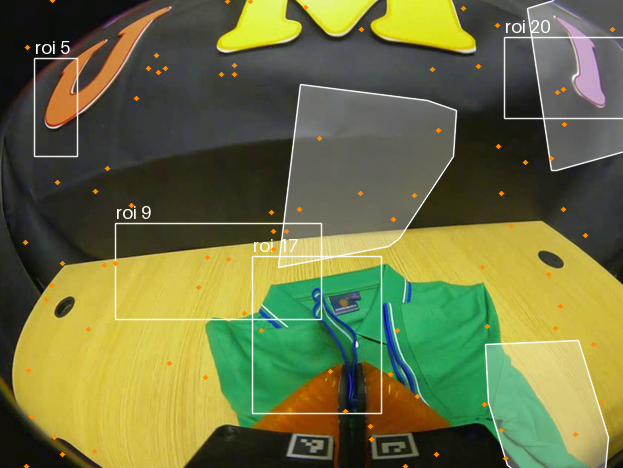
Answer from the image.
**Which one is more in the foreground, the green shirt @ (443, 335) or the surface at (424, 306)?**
The nearer one is the green shirt @ (443, 335).

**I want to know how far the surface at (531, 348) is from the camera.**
Estimated at 127 mm.

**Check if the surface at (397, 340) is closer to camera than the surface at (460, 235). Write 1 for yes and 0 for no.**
1

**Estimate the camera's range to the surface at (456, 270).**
245 mm, roughly.

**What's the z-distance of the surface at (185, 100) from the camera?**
That's 191 mm.

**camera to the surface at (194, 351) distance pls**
Its depth is about 182 mm.

